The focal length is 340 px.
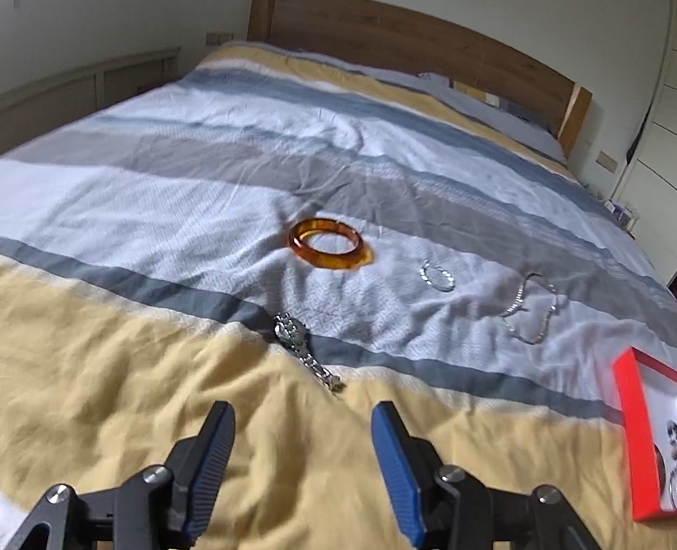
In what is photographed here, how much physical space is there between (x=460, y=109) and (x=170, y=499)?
1.588 metres

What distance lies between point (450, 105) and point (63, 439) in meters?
1.580

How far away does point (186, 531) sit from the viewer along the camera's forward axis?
5.2 cm

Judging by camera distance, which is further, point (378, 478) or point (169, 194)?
point (169, 194)

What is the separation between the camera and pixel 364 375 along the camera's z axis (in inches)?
9.27

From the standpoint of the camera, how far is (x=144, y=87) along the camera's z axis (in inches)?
56.67

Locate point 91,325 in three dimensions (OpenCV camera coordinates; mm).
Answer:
(-181, 32, 202)

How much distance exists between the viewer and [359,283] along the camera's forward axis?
0.309m

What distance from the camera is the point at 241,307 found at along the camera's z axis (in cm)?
24.7

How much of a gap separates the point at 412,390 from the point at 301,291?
0.397ft

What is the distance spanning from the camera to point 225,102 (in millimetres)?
759

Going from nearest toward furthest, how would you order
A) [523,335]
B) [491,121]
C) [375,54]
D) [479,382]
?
[479,382] → [523,335] → [491,121] → [375,54]

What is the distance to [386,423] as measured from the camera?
103mm

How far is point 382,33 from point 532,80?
31.87 inches

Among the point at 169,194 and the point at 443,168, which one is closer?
the point at 169,194

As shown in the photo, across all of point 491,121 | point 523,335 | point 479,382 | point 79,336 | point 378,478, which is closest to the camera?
point 378,478

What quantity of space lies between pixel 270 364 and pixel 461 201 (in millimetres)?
445

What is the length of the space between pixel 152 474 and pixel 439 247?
0.378 metres

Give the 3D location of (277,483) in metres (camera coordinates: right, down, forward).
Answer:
(-0.031, 0.113, 0.159)

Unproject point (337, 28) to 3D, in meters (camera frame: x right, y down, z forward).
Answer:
(0.032, -1.268, 1.415)

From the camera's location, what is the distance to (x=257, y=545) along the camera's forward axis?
0.132 metres

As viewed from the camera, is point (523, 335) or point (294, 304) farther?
point (523, 335)

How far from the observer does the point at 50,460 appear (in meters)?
0.122
